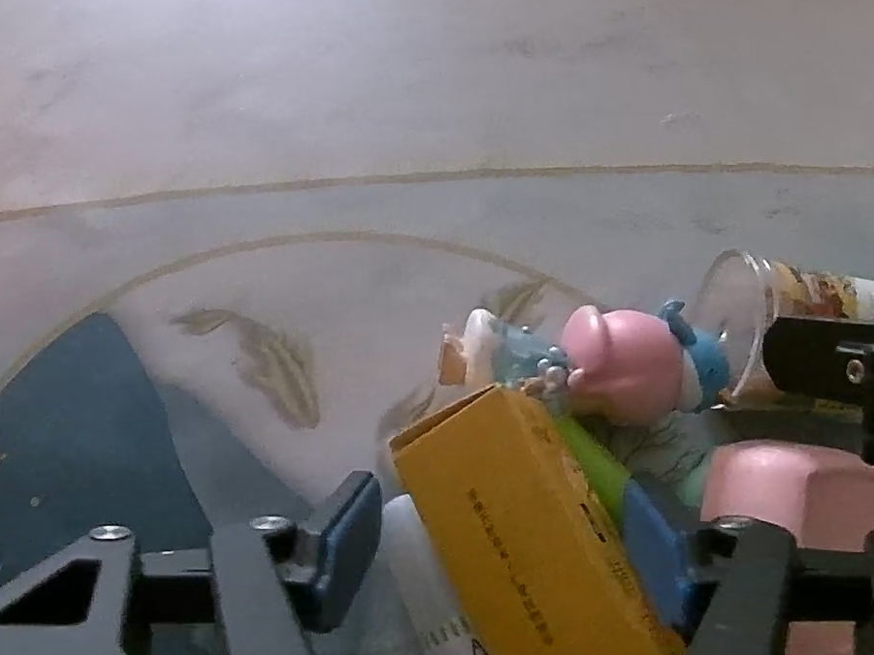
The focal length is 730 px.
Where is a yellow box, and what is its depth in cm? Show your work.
Location: (528, 545)
Endpoints: (460, 597), (605, 513)
Size in the image = sqrt((605 - 460)^2 + (597 - 513)^2) = 168 px
True size ≈ 3.5 cm
Depth = focal length * true size / size in the image = 730 * 3.5 / 168 = 15.2 cm
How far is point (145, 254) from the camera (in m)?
0.205
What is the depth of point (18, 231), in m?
0.199
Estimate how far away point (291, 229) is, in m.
0.220
